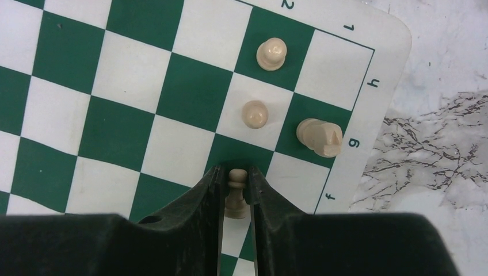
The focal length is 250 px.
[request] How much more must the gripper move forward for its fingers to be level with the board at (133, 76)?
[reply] Still 1.5 inches.
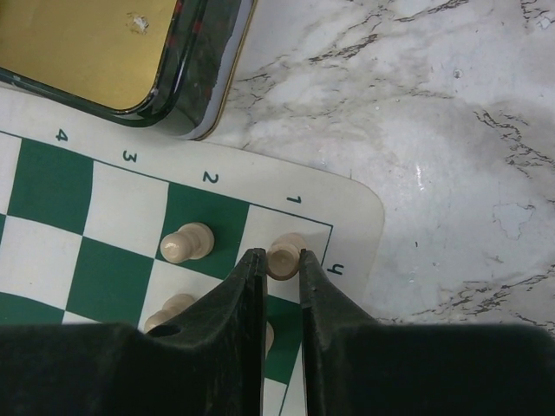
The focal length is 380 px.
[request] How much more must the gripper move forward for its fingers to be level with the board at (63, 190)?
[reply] Still 1.5 inches.
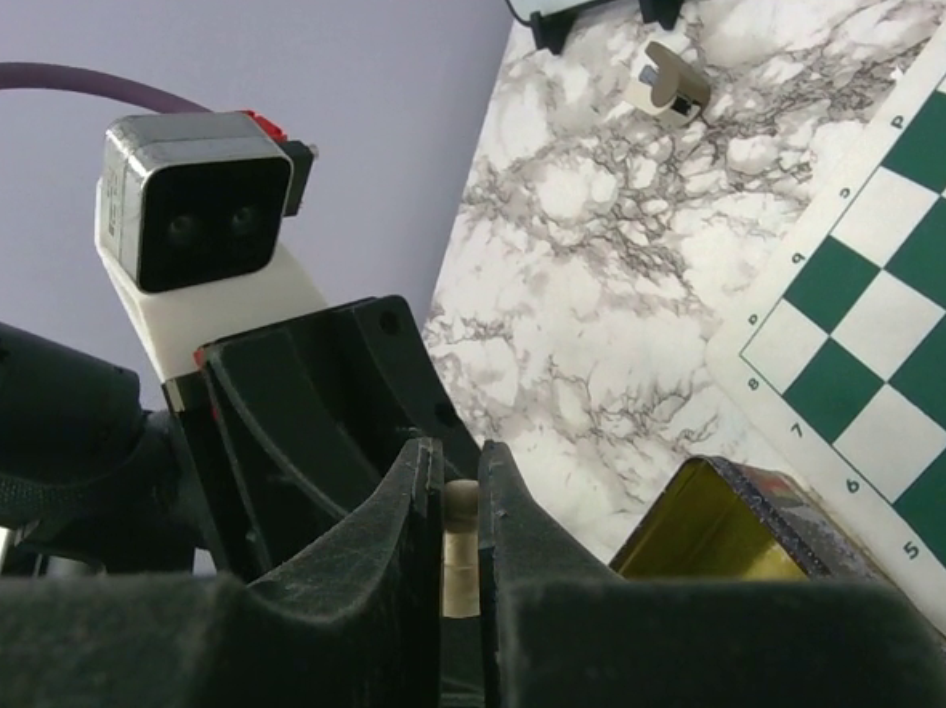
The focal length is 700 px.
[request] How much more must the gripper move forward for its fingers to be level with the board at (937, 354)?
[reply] Still 4.1 inches.
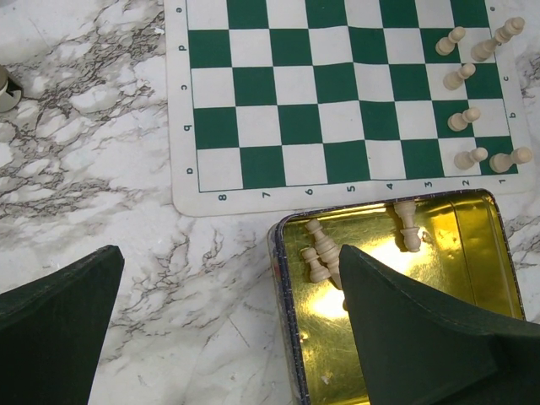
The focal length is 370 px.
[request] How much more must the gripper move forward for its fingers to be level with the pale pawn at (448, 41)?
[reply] Still 9.9 inches.
